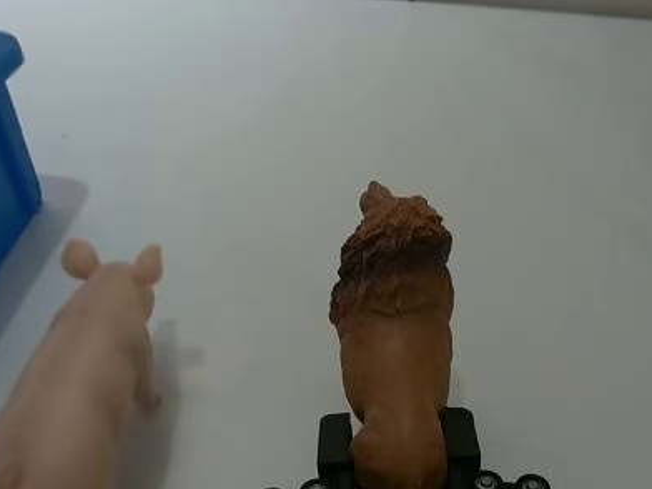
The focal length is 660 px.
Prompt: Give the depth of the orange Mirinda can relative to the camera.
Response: not visible

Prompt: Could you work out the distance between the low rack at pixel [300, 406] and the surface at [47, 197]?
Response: not in this picture

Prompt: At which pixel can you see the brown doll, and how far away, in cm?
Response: [396, 298], 16.3cm

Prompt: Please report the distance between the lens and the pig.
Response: 16.2cm

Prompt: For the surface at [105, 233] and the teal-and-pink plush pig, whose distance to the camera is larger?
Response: no teal-and-pink plush pig in view

